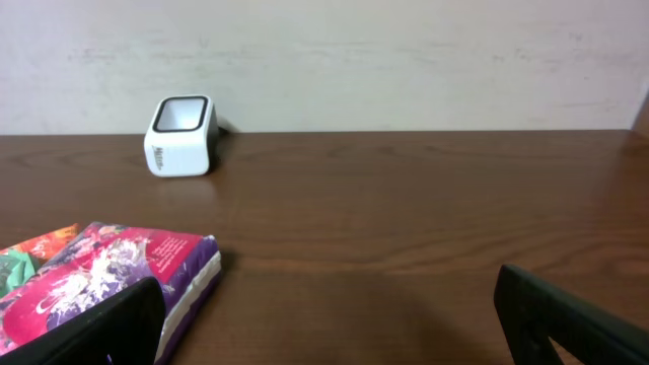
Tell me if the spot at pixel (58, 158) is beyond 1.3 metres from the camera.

no

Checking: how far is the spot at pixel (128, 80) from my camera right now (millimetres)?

576 millimetres

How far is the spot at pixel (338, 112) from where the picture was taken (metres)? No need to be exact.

0.59 metres

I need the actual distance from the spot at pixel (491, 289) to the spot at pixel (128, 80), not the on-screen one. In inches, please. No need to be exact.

25 inches

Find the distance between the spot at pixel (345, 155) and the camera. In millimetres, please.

529 millimetres

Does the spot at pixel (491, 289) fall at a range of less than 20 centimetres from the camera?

no

